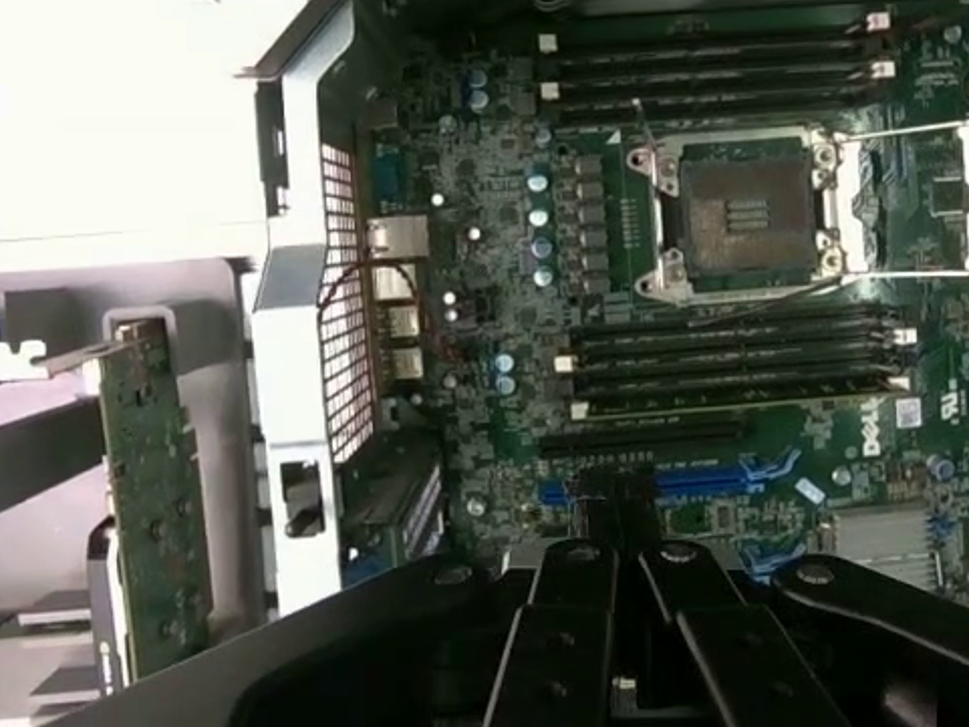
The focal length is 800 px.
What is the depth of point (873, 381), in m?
0.344
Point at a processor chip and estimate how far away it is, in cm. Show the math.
Location: (746, 210)
Opposite edges: (684, 216), (815, 210)
Size in pixels = sqrt((815 - 684)^2 + (216 - 210)^2) = 131 px
True size ≈ 5.8 cm
Distance from the camera = focal length * true size / size in pixels = 800 * 5.8 / 131 = 35.4 cm
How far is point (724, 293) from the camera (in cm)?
35.2
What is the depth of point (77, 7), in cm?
36.3
